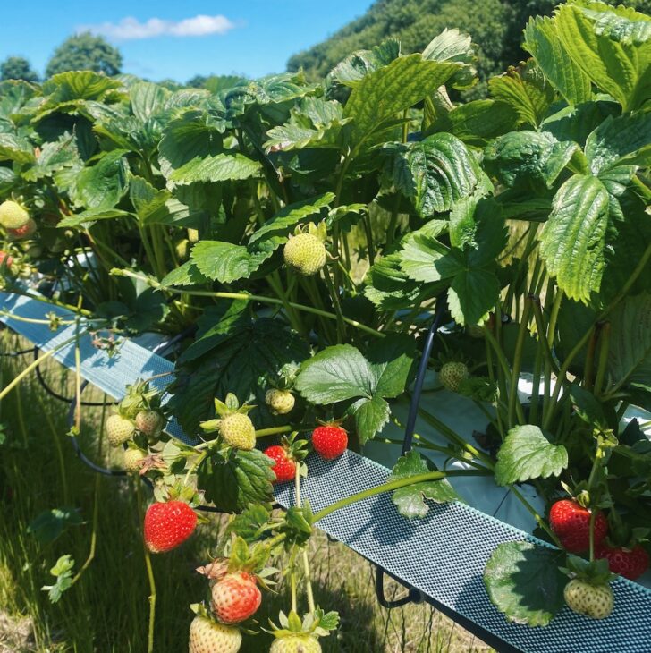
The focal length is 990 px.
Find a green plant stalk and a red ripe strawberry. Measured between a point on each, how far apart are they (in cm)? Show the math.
Green plant stalk: at (250, 299), depth ≈ 82.4 cm
Red ripe strawberry: at (576, 525), depth ≈ 63.0 cm
Difference in the image plane ≈ 26.6 cm
Depth difference = 82.4 - 63.0 = 19.4 cm
Distance = √(difference in the image plane² + depth difference²) = √(26.6² + 19.4²) = 32.9 cm
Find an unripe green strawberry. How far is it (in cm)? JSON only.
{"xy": [213, 637], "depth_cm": 62.9}
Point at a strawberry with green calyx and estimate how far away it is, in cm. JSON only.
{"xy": [238, 580], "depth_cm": 63.0}
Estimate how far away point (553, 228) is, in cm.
61.8
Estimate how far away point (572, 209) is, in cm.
61.7
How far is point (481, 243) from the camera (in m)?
0.695
